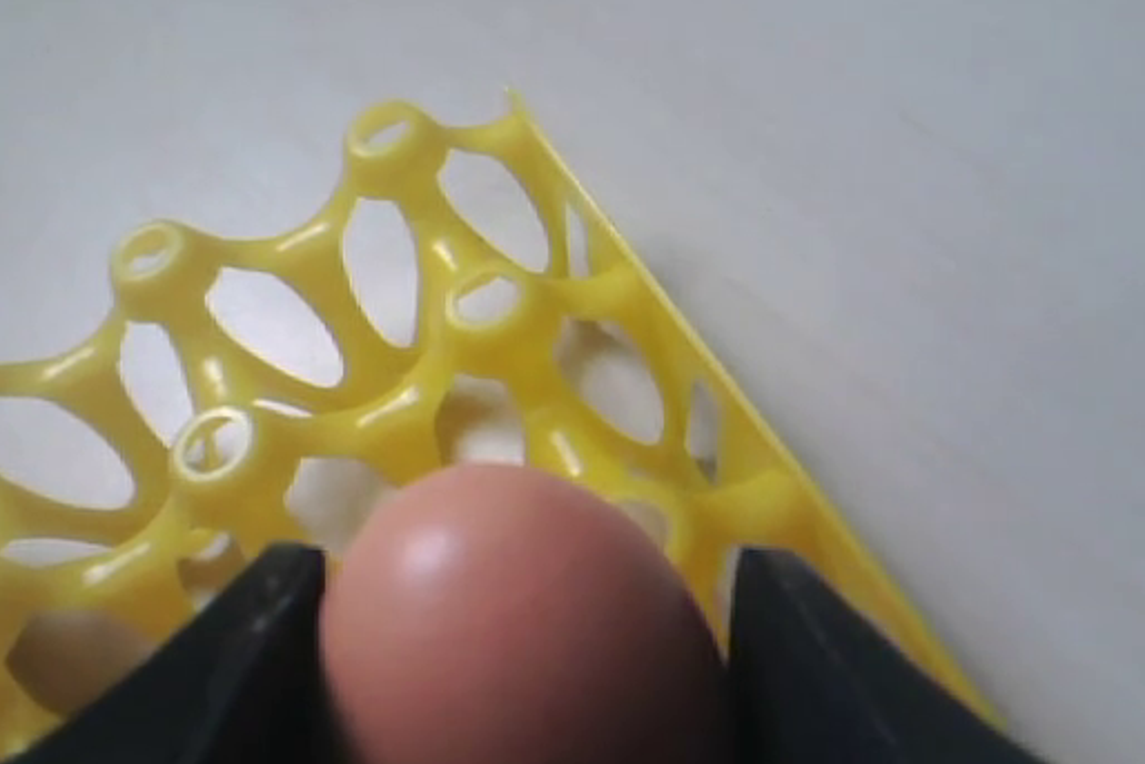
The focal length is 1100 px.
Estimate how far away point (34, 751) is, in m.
0.076
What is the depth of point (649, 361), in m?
0.189
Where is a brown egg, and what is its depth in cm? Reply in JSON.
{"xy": [526, 733], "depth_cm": 9.5}
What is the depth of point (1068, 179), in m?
0.213
